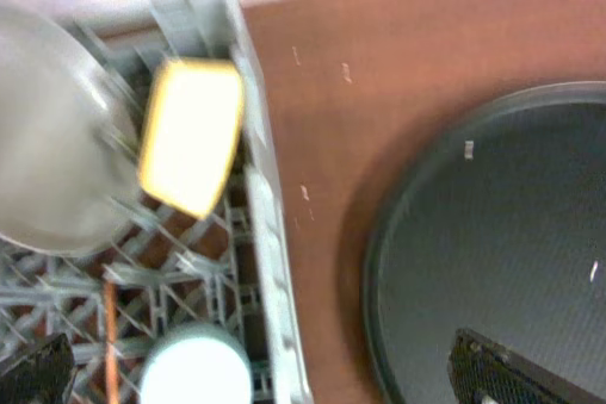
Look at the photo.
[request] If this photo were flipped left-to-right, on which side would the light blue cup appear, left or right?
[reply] right
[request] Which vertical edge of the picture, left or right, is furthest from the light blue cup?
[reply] right
